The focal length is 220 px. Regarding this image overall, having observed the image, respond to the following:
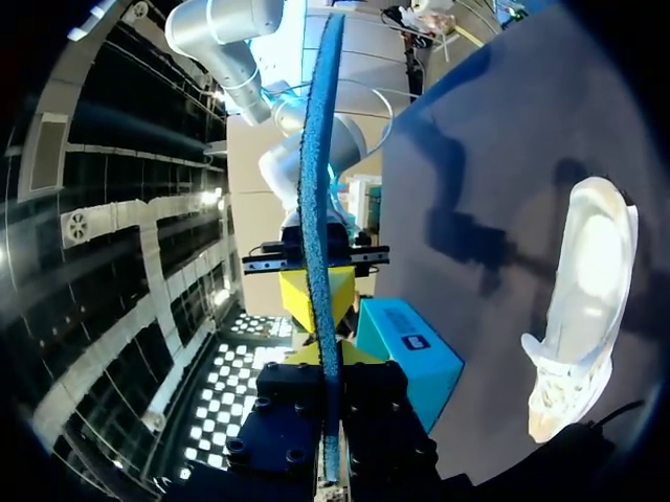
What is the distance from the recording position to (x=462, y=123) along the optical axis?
0.349 m

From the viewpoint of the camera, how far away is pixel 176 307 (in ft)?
16.344

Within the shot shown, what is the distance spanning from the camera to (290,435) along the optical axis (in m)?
0.052

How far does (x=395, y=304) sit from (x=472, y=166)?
0.451 meters

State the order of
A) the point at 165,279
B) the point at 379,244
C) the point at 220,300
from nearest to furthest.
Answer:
1. the point at 379,244
2. the point at 165,279
3. the point at 220,300

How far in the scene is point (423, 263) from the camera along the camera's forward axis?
0.570 metres

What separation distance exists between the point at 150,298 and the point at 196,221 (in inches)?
113.91

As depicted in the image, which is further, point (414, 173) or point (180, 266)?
point (180, 266)

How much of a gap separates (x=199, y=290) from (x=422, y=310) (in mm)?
7312

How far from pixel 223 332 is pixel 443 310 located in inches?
334.79

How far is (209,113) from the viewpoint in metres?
5.012

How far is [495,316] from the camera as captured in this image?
29.1cm

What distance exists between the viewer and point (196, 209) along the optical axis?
572.0 centimetres

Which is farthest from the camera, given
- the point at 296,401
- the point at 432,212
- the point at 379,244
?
the point at 379,244

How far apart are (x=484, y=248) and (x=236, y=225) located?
228.4cm

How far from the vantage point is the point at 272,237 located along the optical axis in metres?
2.292

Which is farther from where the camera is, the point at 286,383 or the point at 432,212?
the point at 432,212

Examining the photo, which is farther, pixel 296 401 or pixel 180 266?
pixel 180 266

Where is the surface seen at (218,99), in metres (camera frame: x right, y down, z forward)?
(-3.772, -5.153, 5.188)

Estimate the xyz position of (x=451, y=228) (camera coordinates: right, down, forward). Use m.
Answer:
(0.263, -0.062, 0.438)

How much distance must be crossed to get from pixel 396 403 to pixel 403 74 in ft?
8.885

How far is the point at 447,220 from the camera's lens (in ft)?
1.484

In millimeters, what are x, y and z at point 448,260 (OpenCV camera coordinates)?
(260, 10, 450)
